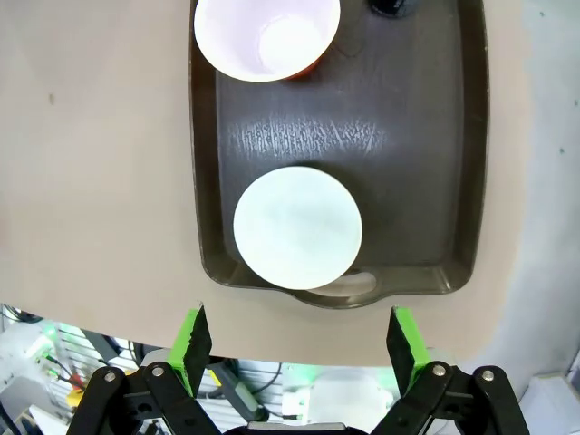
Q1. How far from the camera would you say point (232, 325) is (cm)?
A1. ~39.7 cm

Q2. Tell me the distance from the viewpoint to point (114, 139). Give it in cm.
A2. ~34.2 cm

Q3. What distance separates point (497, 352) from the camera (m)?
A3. ~1.391 m

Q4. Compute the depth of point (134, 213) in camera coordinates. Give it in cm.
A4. ~36.7 cm

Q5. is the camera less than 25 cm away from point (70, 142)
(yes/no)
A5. no

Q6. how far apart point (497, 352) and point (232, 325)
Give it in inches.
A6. ~62.8 in

